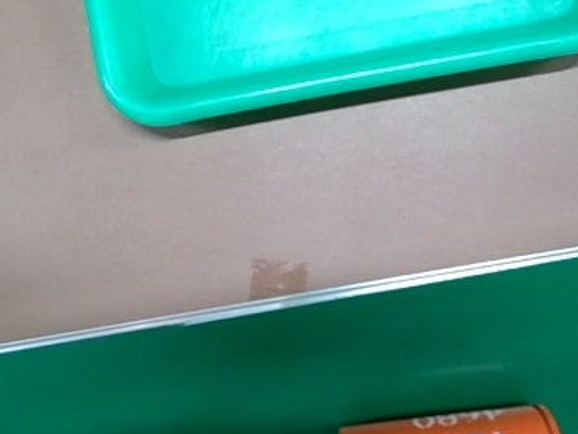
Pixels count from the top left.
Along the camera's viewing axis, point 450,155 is 30.9 centimetres out.
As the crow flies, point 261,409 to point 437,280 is 9.0 centimetres.
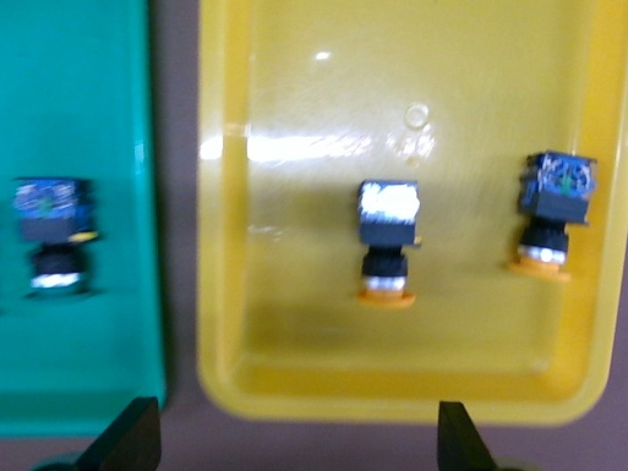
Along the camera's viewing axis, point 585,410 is 30.3 centimetres out.
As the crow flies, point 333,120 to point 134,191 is 13.8 centimetres.
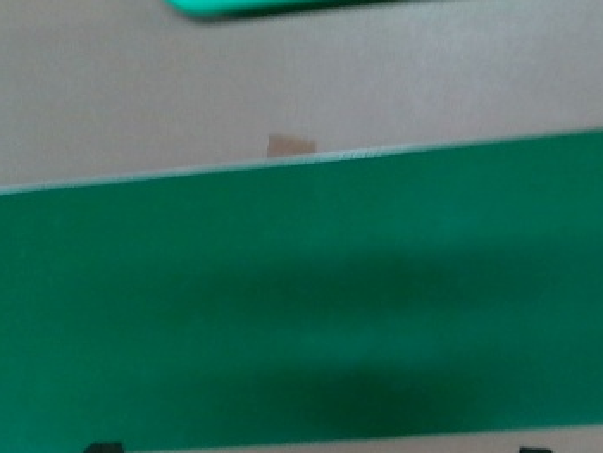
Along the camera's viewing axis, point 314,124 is 40.0 centimetres out.
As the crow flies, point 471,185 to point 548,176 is 3.7 centimetres.
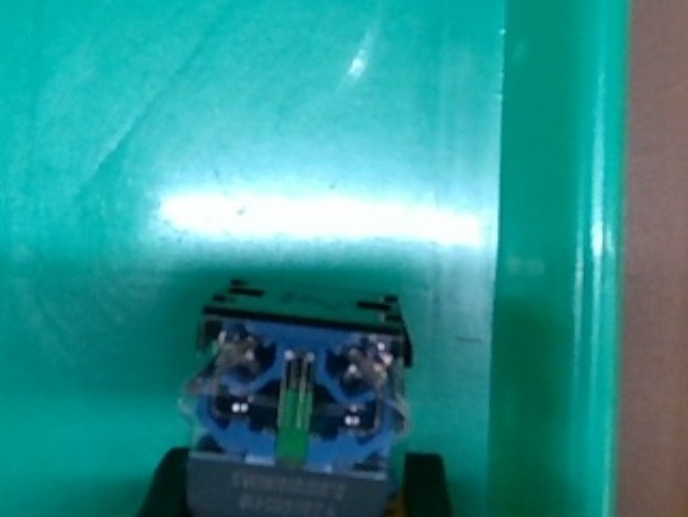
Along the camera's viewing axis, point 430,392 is 18.7 centimetres out.
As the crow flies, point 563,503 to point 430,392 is 3.7 centimetres.
